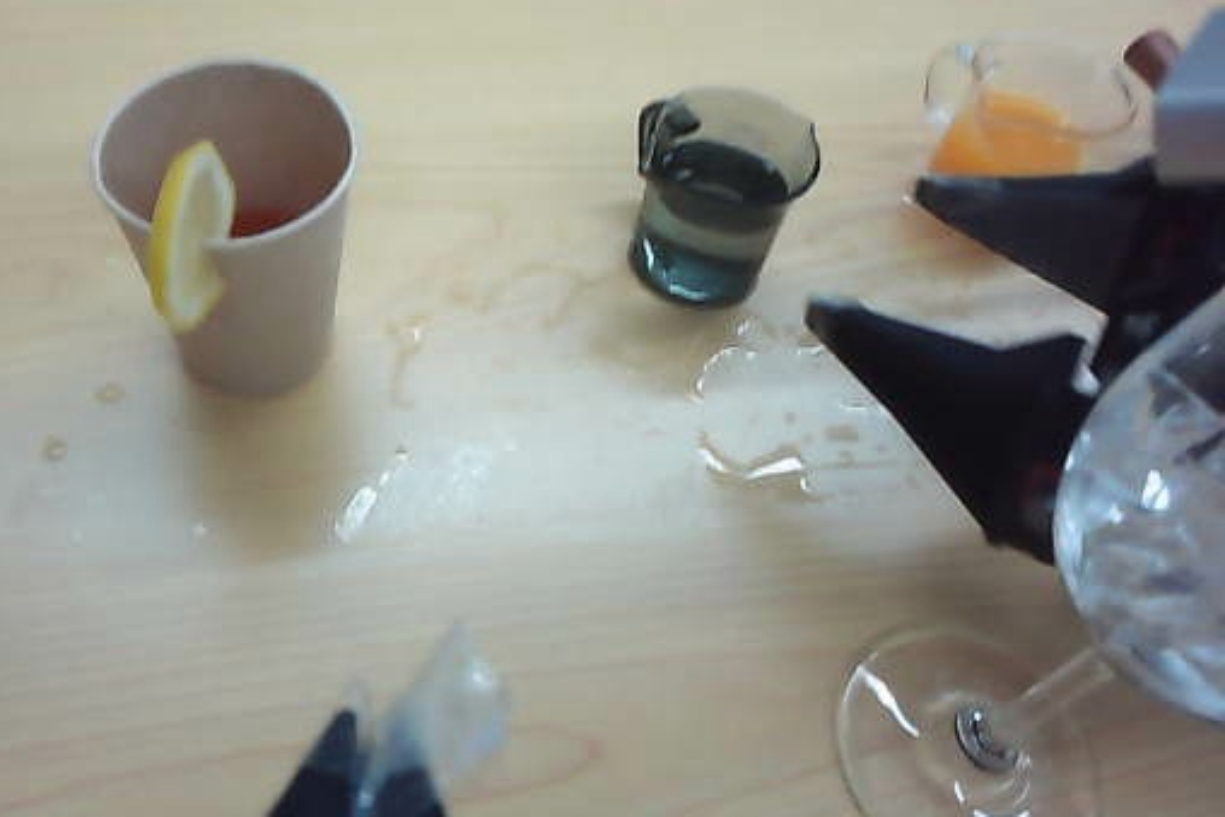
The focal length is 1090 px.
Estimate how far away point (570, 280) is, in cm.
41.1
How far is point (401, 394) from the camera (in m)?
0.375
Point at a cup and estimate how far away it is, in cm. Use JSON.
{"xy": [724, 194], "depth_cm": 37.1}
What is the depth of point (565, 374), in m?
0.384
